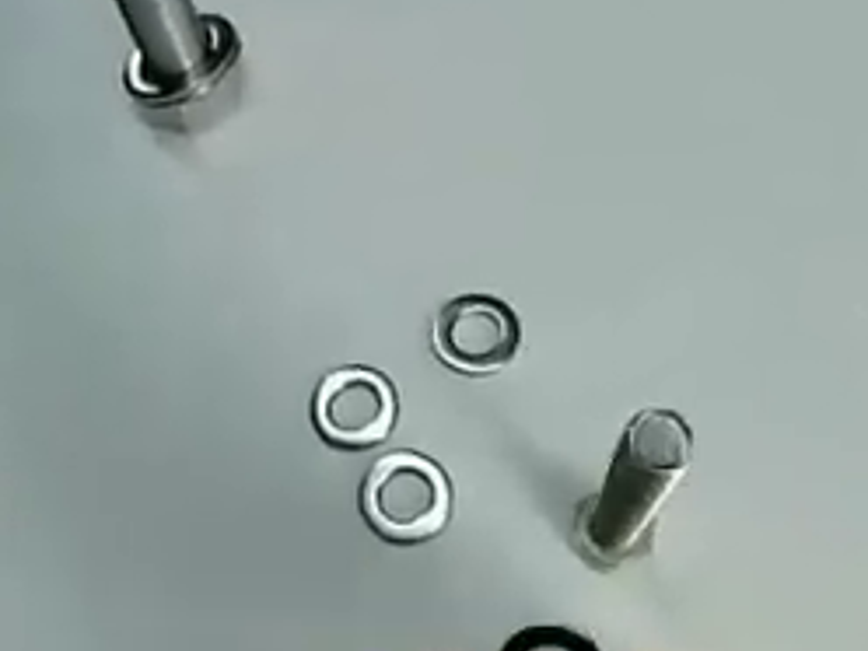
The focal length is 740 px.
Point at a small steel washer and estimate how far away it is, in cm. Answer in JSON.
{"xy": [386, 467], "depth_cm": 14.7}
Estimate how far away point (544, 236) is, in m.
0.171
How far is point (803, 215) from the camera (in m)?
0.174
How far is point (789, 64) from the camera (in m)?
0.199
